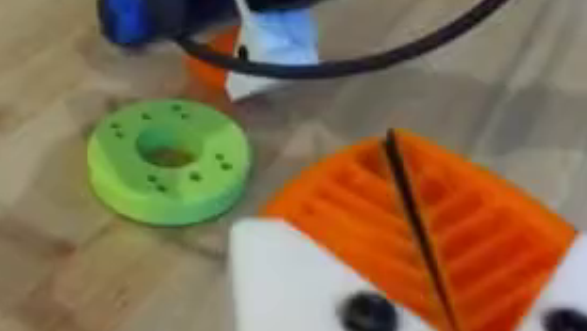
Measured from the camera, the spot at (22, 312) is 343 mm away.
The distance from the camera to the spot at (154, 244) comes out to 386 mm.
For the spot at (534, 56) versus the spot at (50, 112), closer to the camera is the spot at (50, 112).
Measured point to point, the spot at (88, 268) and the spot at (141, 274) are 26 mm apart.
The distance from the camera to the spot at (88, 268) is 368 mm.
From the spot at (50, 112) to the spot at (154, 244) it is 127 mm.
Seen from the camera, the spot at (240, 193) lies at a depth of 414 mm.
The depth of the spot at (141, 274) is 371 mm.
